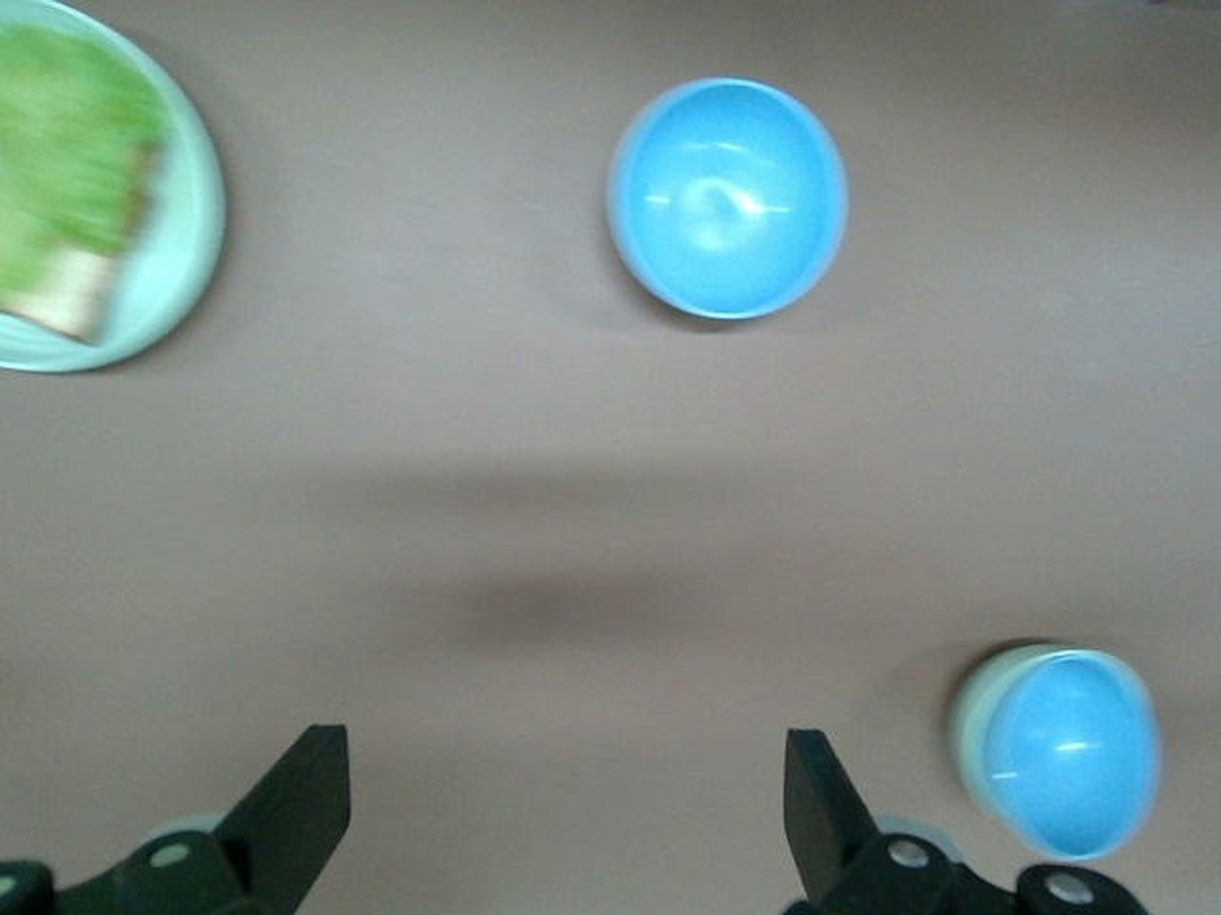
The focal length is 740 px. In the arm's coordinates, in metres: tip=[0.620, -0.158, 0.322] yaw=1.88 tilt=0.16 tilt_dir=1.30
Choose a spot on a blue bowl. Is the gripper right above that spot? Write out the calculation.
Blue bowl: pixel (727, 189)
Spot straight below the gripper: (532, 474)
Gap right in the image ~ 0.132 m
Gap up in the image ~ 0.180 m
Image right, in the arm's axes = (cos(yaw), sin(yaw)) = (cos(1.88), sin(1.88)) = (-0.304, 0.953)
Image up, in the arm's axes = (-sin(yaw), cos(yaw)) = (-0.953, -0.304)
Move = gap right * image right + gap up * image up = 0.132 * (-0.304, 0.953) + 0.180 * (-0.953, -0.304) = (-0.212, 0.071) m
New position = tip + move = (0.620, -0.158) + (-0.212, 0.071) = (0.408, -0.087) m
Distance to move = sqrt((-0.212)**2 + 0.071**2) = 0.224 m
Lined up (within 0.02 m)? 0.224 >= 0.02, so no
